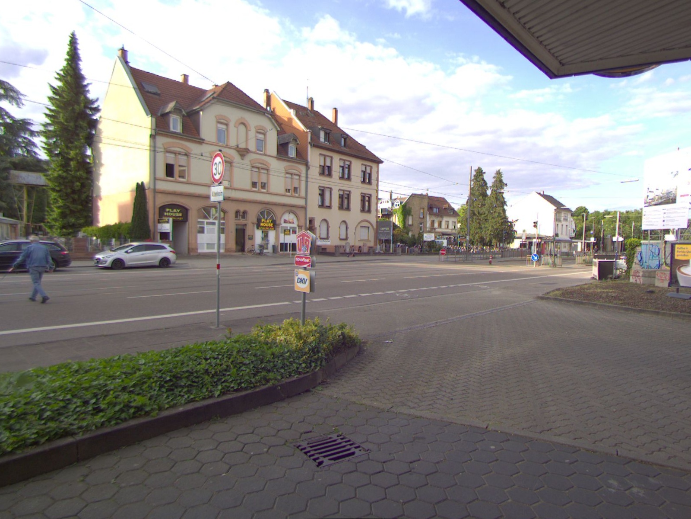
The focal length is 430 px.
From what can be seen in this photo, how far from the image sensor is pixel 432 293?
1476cm

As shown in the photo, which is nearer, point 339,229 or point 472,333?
point 472,333

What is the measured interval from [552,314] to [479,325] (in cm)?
239

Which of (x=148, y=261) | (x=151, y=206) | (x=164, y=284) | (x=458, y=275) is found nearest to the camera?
(x=164, y=284)

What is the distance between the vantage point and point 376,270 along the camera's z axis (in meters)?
23.3

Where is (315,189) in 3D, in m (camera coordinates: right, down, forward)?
(-3.24, -7.22, 45.88)

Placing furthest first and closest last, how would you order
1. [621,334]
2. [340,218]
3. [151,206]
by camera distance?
[340,218]
[151,206]
[621,334]

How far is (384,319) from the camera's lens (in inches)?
379

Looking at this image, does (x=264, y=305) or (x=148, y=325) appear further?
(x=264, y=305)

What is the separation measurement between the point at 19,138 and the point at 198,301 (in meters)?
79.0

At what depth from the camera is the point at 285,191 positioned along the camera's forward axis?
42.7 metres

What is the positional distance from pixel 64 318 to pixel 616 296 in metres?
13.7

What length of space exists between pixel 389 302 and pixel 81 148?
41699 millimetres

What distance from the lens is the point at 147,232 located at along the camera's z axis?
108 feet

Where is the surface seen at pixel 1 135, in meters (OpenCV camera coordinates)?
(-51.46, -17.87, 65.70)

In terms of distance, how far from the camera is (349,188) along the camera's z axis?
164 feet

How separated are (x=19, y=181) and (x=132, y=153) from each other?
2898 cm

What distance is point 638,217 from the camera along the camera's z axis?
62.1 feet

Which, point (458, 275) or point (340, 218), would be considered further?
point (340, 218)

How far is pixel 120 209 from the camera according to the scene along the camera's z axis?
36434 mm

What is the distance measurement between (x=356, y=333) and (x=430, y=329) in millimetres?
1556

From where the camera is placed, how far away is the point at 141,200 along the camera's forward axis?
3248 cm

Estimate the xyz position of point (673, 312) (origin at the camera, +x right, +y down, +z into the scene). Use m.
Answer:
(7.36, 1.13, 9.29)
